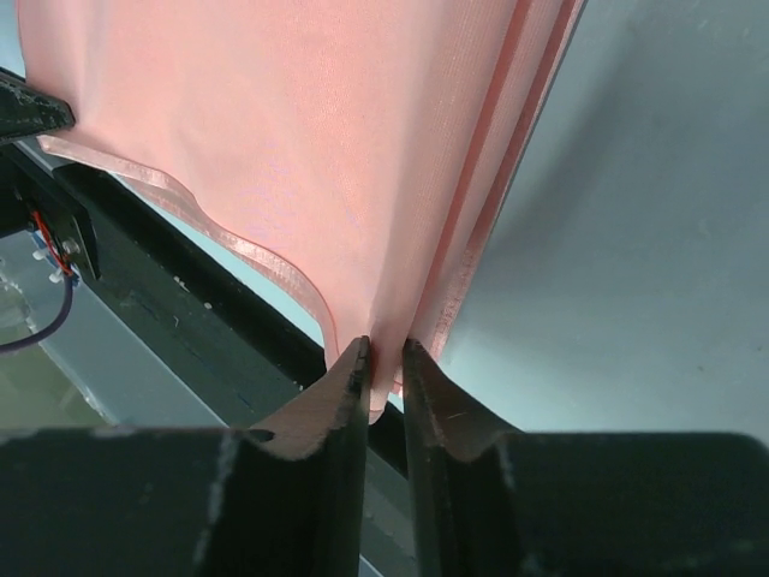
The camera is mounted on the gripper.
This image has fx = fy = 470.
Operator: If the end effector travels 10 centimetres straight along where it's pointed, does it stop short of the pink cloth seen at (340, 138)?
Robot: No.
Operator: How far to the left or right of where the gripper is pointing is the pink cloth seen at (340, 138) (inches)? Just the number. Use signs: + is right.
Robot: -0.6
